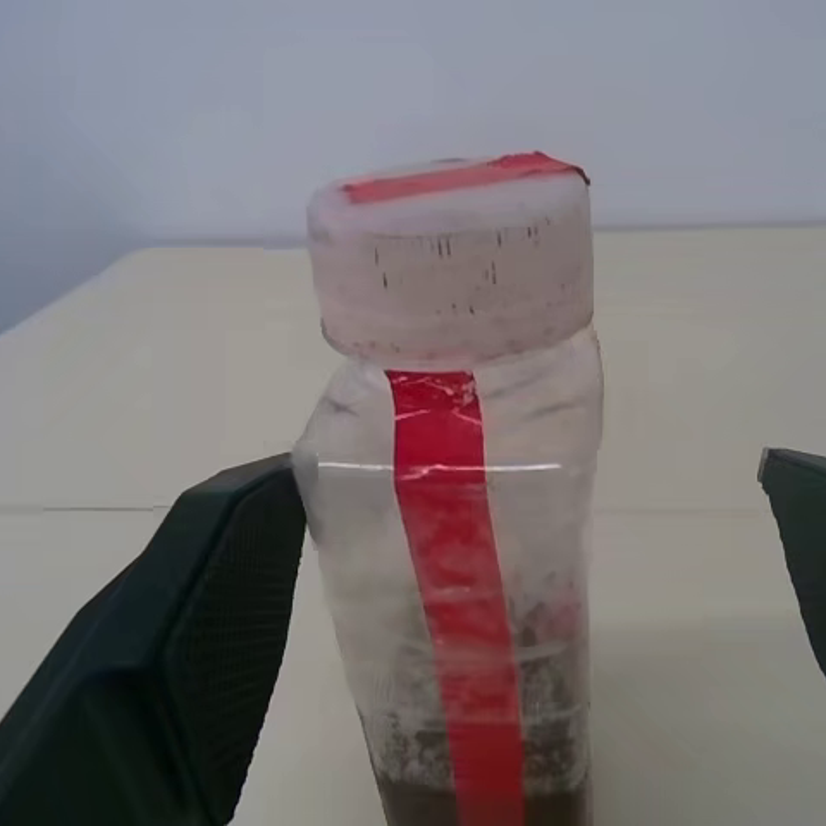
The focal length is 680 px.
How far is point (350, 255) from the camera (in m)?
0.073
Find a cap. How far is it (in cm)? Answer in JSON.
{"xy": [451, 265], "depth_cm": 7.2}
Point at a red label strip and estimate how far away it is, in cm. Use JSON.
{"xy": [439, 429], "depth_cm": 7.9}
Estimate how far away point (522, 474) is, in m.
0.079
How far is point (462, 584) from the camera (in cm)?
8.8
